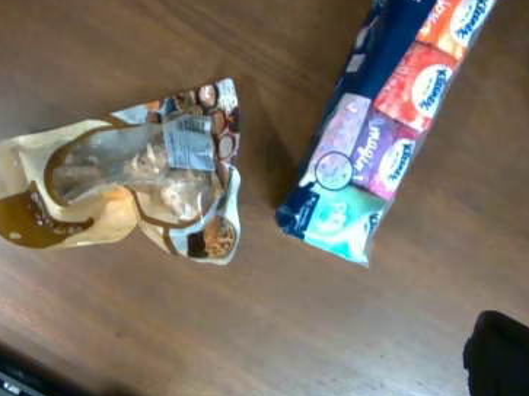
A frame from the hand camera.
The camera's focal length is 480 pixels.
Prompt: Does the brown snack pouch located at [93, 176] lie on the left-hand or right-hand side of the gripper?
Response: left

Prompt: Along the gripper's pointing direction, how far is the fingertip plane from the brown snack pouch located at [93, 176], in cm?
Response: roughly 25.3 centimeters

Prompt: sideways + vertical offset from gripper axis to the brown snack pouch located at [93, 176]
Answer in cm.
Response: left 10.4 centimeters, down 8.7 centimeters

